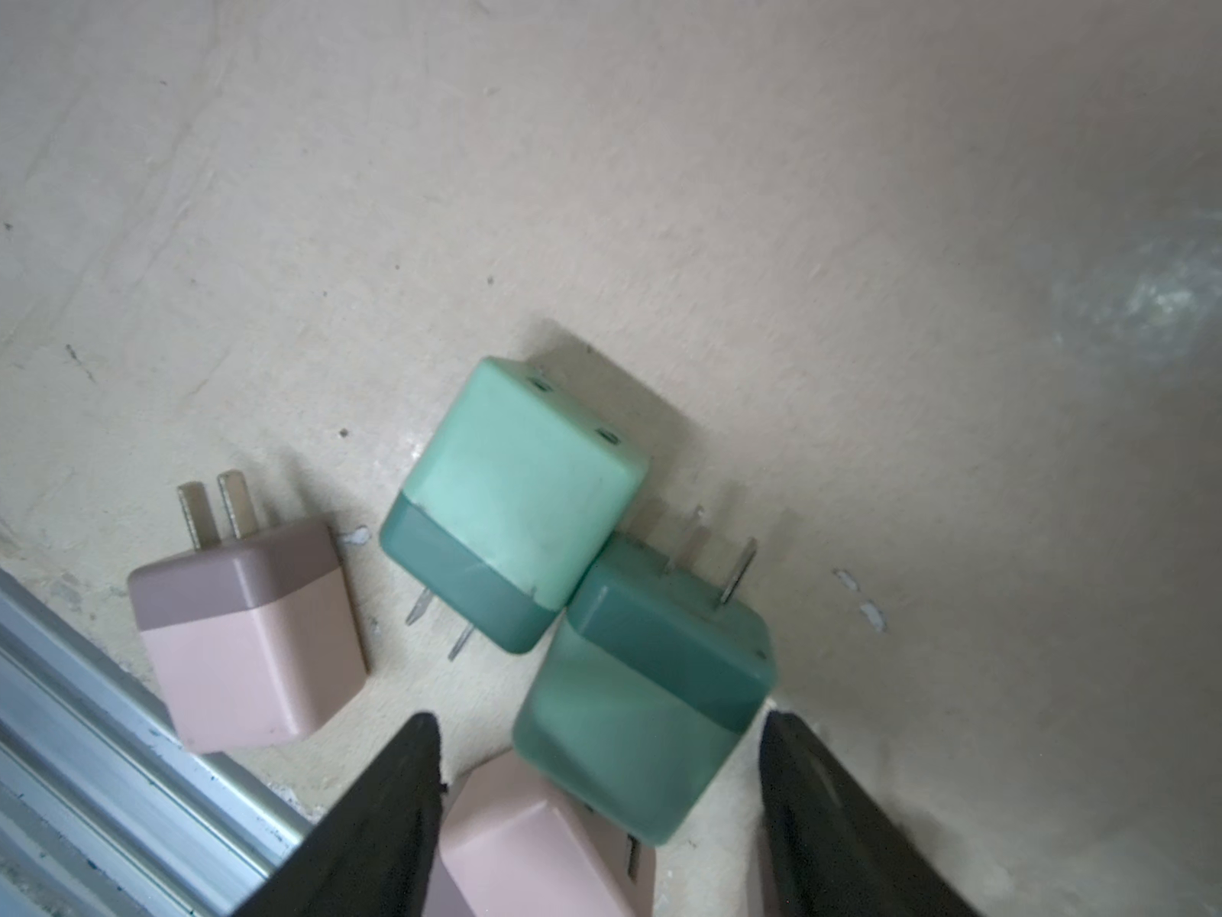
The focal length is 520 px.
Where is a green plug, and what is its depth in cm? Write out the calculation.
Location: (654, 682)
Edge pixels: (570, 604), (748, 725)
Apparent span = sqrt((748 - 570)**2 + (725 - 604)**2) = 215 px
Actual span ~ 4.0 cm
Distance from the camera = focal length * actual span / apparent span = 520 * 4.0 / 215 = 9.7 cm
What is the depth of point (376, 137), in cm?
12.6
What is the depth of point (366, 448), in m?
0.137
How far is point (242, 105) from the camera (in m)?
0.132
